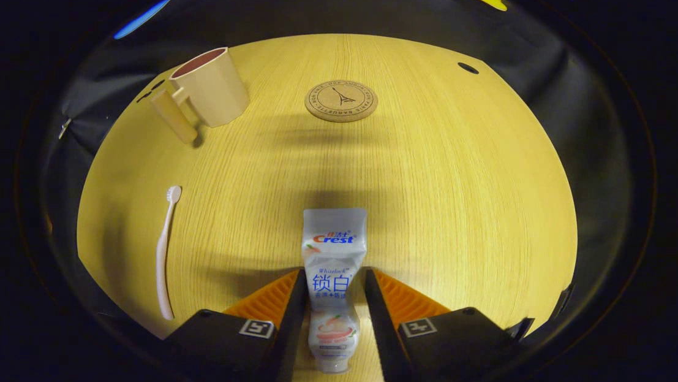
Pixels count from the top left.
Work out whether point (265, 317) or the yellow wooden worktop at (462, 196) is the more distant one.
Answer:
I'd go with the yellow wooden worktop at (462, 196).
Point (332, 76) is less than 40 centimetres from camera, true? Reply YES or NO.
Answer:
YES
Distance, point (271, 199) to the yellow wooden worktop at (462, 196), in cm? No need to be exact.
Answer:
18 centimetres or so.
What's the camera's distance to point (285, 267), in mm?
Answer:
The camera is 142 millimetres from point (285, 267).
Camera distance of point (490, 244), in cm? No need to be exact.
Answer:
Its depth is about 14 centimetres.
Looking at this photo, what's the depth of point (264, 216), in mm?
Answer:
Roughly 159 millimetres from the viewpoint.
